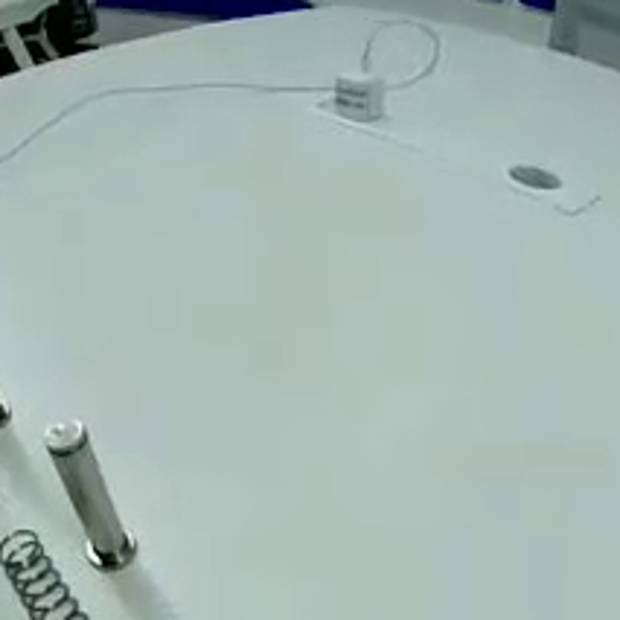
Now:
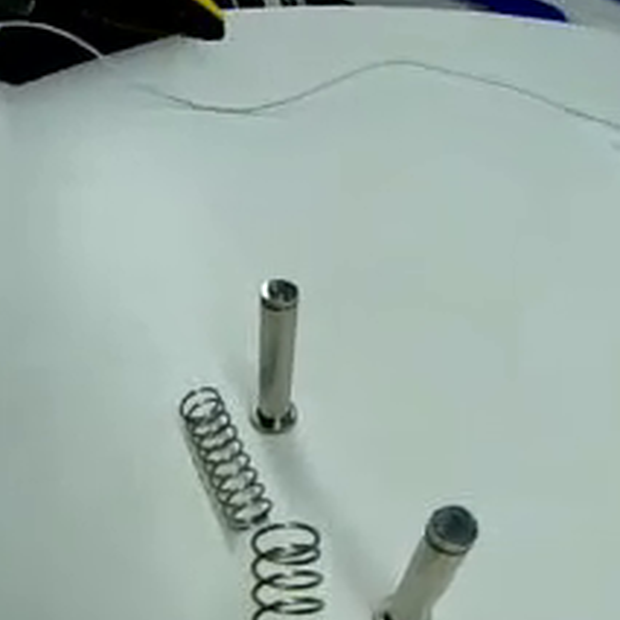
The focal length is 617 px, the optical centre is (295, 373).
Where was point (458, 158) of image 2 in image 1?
[161, 163]
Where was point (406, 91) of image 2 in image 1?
[119, 118]
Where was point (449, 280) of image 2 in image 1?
[146, 267]
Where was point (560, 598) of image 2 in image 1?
[264, 493]
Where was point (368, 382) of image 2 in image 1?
[74, 368]
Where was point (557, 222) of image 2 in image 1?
[253, 189]
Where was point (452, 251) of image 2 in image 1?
[150, 242]
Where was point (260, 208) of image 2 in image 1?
out of view
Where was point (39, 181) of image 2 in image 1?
out of view
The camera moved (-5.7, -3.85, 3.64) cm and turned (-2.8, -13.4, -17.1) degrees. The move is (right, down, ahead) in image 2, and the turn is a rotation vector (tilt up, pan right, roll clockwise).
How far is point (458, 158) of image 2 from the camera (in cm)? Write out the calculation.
In image 1: (161, 163)
Lens distortion: too large to triangulate
Depth ≈ 39.3 cm
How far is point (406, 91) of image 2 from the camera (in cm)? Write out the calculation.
In image 1: (119, 118)
Lens distortion: too large to triangulate
Depth ≈ 48.7 cm
